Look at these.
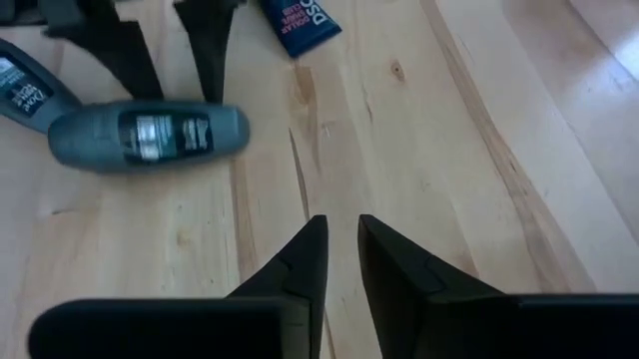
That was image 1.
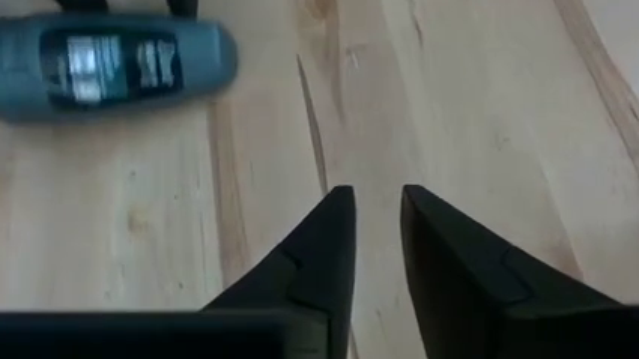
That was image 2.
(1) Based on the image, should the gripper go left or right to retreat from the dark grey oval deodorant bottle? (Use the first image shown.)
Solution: right
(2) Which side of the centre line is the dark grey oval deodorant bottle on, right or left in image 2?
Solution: left
